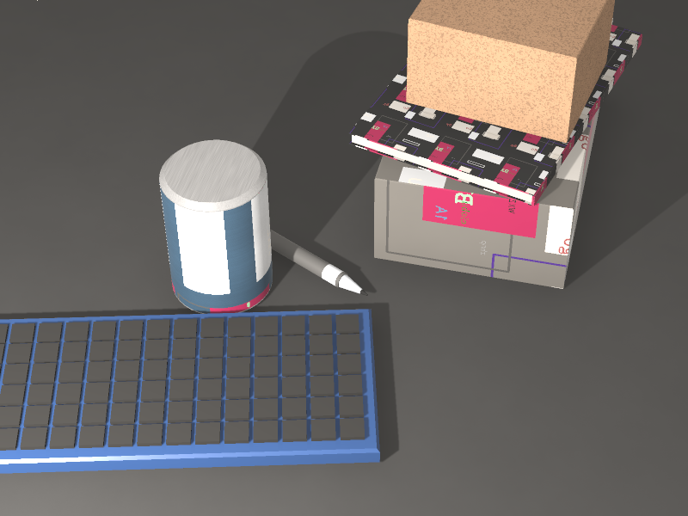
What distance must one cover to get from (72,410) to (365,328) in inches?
8.29

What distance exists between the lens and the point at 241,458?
989 mm

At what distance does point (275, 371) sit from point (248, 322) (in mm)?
51

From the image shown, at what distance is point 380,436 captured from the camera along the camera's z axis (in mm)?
1014

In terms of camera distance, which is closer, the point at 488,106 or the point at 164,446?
the point at 164,446

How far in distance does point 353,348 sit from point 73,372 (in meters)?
0.192

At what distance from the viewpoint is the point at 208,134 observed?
124.2 cm

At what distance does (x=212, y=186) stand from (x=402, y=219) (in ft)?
0.496

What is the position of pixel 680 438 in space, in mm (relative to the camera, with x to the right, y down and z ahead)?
(225, 120, 1011)

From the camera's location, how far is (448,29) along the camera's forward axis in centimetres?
106.5

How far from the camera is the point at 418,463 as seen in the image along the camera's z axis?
997 mm

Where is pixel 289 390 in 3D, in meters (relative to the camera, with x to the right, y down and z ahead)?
(-0.037, 0.089, 1.022)

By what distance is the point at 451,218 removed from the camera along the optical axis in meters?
1.089

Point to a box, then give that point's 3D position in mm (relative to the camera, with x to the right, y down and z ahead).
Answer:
(509, 60), at (116, -138, 1062)

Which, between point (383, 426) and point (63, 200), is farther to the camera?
point (63, 200)

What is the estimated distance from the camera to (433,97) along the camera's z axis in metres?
1.112

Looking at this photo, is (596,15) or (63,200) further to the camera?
(63,200)

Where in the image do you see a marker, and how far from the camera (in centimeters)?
(313,263), 111.7 centimeters

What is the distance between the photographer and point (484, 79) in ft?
3.548
